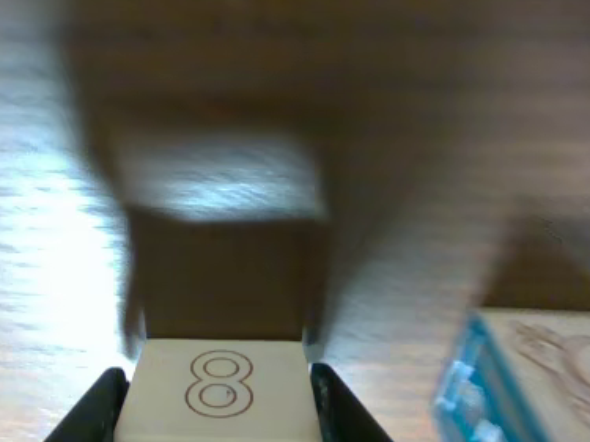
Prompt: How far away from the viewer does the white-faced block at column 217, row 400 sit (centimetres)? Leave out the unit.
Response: 7.7

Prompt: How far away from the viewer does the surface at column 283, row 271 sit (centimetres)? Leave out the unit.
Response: 9.0

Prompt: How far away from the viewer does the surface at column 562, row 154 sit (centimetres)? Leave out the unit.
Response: 8.3

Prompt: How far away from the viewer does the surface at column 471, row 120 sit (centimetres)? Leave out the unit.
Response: 7.8

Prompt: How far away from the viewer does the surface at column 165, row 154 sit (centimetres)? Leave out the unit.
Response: 7.5

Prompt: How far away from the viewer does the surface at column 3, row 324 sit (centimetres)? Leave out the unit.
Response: 9.0

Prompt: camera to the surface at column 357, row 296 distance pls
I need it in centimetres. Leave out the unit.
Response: 9.4

